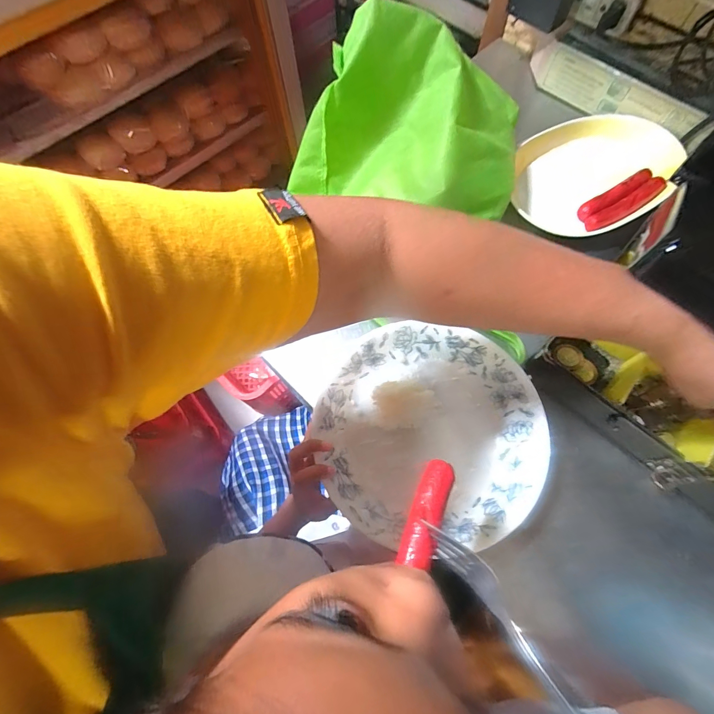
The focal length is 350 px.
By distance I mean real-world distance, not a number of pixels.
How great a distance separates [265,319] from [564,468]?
12.87 inches

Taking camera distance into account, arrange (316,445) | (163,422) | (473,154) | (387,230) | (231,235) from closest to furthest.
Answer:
(231,235) < (387,230) < (316,445) < (473,154) < (163,422)

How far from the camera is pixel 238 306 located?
153 mm

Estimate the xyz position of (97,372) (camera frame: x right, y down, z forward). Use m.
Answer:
(-0.101, 0.006, 0.135)

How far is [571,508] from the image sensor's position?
328mm

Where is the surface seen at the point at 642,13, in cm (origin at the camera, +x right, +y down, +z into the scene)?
(34.1, -41.1, 41.7)

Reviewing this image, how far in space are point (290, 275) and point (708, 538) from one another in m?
0.427

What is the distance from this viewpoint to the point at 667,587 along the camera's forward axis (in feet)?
1.015

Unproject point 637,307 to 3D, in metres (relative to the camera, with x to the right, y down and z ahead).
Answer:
(0.178, -0.031, 0.221)

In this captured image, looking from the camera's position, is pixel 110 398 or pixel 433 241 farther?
pixel 433 241

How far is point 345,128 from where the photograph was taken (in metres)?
0.368

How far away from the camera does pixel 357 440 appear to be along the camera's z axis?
13.75 inches

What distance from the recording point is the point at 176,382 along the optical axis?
0.167 meters

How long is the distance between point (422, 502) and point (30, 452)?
0.633 ft

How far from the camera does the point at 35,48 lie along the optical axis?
0.547 m

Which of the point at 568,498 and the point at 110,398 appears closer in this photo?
the point at 110,398

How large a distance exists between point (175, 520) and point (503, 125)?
2.471 feet

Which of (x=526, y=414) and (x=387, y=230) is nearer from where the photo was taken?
(x=387, y=230)

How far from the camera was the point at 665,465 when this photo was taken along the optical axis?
0.304m

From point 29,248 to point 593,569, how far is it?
0.440 meters

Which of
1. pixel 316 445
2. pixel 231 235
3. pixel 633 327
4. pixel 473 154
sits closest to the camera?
pixel 231 235

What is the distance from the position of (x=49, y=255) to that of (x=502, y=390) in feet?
1.125

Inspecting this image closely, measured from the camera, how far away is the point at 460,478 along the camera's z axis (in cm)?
33.5
